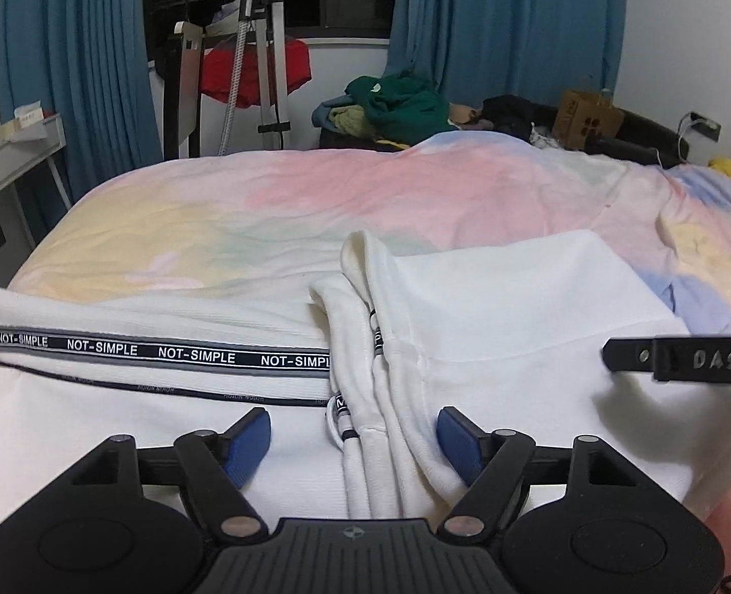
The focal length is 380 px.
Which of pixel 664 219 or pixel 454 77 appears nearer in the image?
pixel 664 219

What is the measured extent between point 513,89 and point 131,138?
1.87m

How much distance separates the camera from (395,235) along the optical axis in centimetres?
41.3

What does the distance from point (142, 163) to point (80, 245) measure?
4.889 feet

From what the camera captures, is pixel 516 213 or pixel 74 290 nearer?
pixel 74 290

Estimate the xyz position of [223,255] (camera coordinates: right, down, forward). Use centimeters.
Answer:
(-13.6, -4.2, 35.3)

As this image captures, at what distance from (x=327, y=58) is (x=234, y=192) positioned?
4.712 ft

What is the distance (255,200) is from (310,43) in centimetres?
144.6

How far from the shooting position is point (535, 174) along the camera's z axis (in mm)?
555

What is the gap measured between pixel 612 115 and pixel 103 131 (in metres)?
2.46

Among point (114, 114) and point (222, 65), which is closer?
point (222, 65)

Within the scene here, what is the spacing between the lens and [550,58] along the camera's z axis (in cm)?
157.0

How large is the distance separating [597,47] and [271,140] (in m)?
1.87

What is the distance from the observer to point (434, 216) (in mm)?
447

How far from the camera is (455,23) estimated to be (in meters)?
1.43

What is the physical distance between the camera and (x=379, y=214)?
0.45 m

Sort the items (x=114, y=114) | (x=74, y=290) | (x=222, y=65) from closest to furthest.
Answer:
(x=74, y=290), (x=222, y=65), (x=114, y=114)

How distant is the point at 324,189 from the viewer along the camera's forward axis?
48.8 centimetres

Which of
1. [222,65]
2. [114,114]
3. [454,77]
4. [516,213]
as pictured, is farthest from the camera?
[454,77]

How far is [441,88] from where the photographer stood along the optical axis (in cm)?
163.7

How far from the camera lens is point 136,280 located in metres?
0.31

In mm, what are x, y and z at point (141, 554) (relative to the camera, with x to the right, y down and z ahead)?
(-37, 42, 45)

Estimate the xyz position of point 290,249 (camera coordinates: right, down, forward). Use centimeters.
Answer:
(-7.3, -4.7, 36.9)
